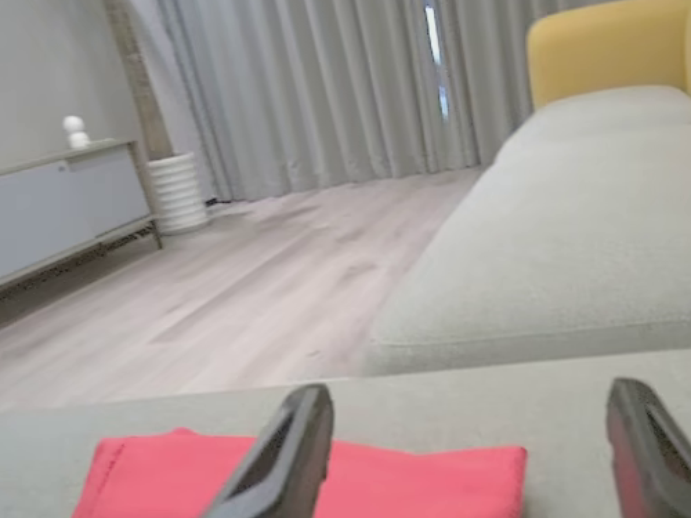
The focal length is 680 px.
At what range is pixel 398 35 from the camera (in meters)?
3.73

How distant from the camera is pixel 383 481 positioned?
0.893 ft

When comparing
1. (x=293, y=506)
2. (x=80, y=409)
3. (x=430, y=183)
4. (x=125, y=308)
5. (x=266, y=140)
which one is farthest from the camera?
(x=266, y=140)

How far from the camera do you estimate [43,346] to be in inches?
85.26

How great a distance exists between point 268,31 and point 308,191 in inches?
34.21

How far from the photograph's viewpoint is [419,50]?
3.71 m

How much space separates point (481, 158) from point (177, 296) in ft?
6.51

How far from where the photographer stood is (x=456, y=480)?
0.878 ft

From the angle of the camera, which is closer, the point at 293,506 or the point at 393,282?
the point at 293,506

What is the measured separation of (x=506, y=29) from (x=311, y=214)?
137.2 centimetres

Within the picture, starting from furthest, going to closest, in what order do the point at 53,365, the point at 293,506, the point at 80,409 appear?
the point at 53,365
the point at 80,409
the point at 293,506

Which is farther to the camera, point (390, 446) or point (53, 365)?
point (53, 365)

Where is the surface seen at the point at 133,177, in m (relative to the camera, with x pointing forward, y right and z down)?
(3.187, -0.896, -0.338)

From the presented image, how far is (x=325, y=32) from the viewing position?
152.12 inches

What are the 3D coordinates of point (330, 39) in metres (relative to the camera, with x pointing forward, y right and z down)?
(3.861, -0.059, -1.159)

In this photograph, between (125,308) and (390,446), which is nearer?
(390,446)

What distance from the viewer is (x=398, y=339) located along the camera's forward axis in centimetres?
65.7

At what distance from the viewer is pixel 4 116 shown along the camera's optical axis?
3073 mm

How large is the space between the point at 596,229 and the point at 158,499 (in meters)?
0.59

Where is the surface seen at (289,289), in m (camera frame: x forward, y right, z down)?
(2.175, -0.169, 0.097)

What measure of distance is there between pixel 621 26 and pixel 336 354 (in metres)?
1.78

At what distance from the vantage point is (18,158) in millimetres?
3097

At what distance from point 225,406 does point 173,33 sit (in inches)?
157.21
